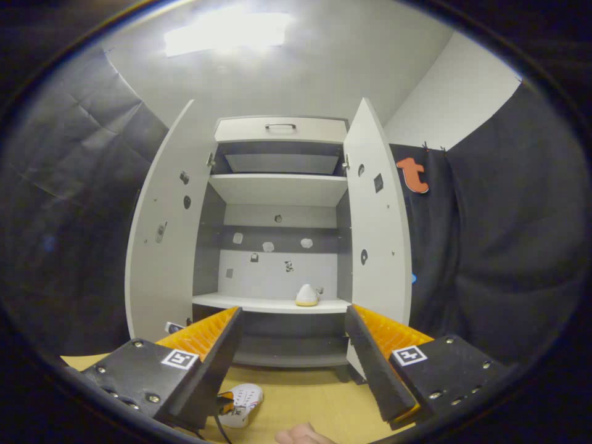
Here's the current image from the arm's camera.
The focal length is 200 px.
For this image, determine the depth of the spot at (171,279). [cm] About 37cm.
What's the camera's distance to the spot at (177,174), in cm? Approximately 39cm.
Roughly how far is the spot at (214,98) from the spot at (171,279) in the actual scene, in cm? Estimated: 220cm.
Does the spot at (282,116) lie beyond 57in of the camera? No
